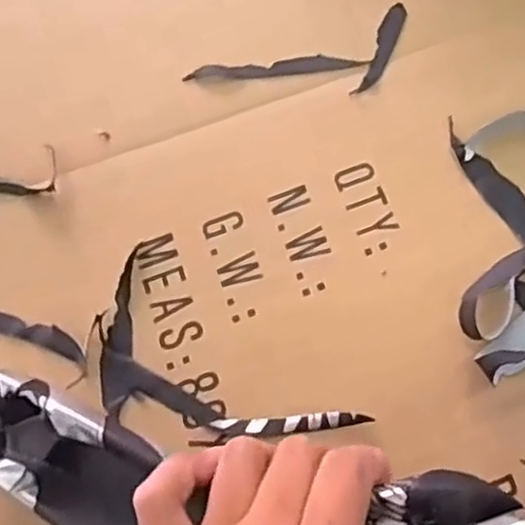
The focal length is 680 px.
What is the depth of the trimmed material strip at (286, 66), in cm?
35.3
